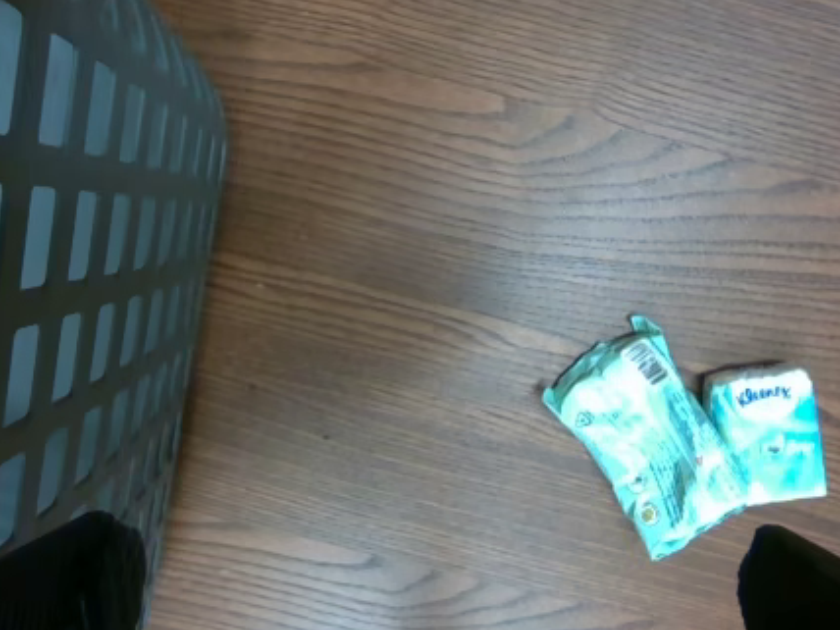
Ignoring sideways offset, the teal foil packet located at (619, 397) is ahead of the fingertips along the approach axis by 0.233 meters.
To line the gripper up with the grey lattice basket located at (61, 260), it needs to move 0.101 meters left.
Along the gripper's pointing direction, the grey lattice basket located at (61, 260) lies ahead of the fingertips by 0.091 meters.
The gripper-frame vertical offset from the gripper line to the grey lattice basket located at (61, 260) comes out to 0.013 meters up.
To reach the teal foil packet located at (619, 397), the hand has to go right.
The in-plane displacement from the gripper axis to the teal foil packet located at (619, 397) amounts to 0.102 meters right and 0.120 meters down.
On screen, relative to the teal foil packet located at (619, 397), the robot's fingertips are lower.
